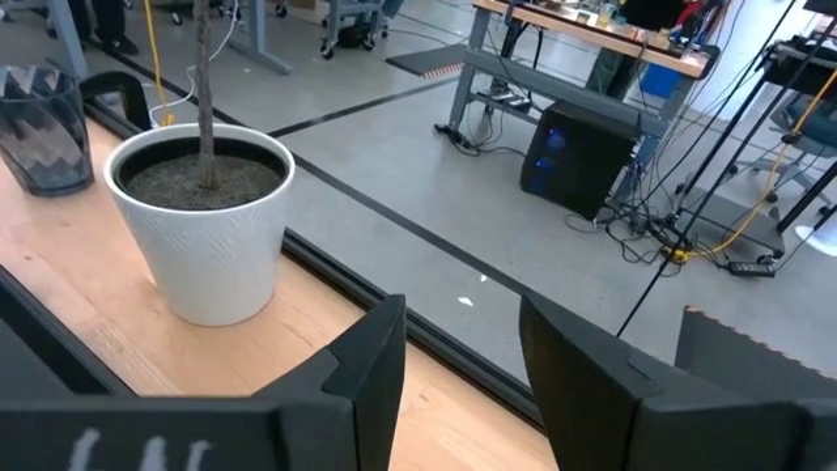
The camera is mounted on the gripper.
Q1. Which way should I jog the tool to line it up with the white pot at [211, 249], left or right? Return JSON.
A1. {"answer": "left"}

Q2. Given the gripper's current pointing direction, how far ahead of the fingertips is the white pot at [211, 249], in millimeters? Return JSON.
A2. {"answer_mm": 176}

